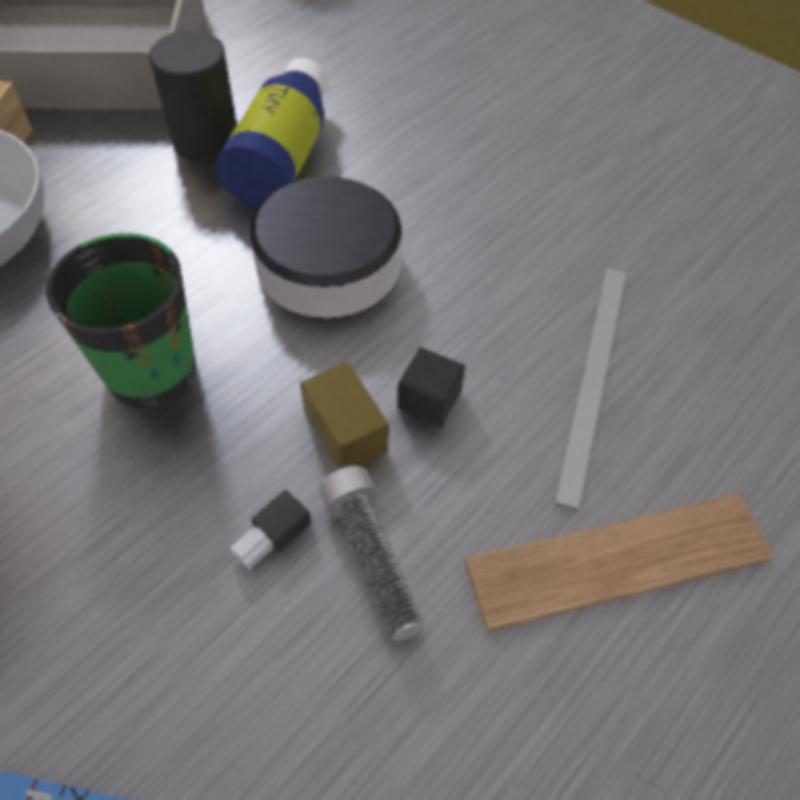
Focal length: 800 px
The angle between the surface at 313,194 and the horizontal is 0 deg.
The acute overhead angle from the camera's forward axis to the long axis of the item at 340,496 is 25 deg.
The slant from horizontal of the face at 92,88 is 90 deg.
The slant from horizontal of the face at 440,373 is 0 deg.
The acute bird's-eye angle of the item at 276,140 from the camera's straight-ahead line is 13 deg.
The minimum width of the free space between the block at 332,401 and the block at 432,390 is 1.6 cm.
